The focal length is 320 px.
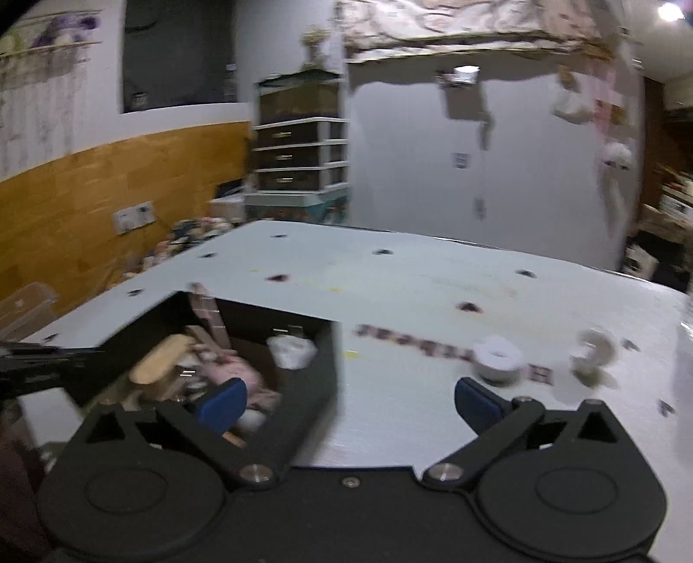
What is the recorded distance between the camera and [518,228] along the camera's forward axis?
1031 millimetres

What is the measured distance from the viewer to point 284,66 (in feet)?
3.721

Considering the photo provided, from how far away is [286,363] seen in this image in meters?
0.234

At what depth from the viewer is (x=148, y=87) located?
35.03 inches

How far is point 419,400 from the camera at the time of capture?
10.34 inches

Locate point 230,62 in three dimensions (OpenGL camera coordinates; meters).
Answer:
(-0.623, 1.199, -1.206)

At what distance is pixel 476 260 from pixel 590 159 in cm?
75.1

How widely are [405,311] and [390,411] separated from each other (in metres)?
0.163

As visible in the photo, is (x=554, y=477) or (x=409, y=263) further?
(x=409, y=263)

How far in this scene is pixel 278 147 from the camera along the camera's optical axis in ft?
3.635

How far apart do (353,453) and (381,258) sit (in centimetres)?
38.0

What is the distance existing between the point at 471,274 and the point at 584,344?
0.788 ft

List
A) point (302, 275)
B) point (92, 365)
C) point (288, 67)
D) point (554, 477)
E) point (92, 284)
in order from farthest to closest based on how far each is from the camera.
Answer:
point (288, 67), point (92, 284), point (302, 275), point (92, 365), point (554, 477)

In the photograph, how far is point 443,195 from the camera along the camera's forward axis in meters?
1.127

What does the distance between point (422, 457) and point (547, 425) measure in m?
0.161

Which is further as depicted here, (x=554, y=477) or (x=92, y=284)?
(x=92, y=284)

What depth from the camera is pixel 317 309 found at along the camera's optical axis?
402mm

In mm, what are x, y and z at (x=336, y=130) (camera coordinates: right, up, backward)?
(-67, 643, -1102)

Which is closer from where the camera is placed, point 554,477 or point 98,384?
point 554,477

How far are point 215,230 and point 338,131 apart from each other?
23.79 inches

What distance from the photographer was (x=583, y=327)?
0.337m

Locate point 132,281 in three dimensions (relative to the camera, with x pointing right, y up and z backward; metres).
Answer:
(-0.424, 0.035, -0.512)

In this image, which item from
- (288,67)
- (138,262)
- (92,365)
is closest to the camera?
(92,365)
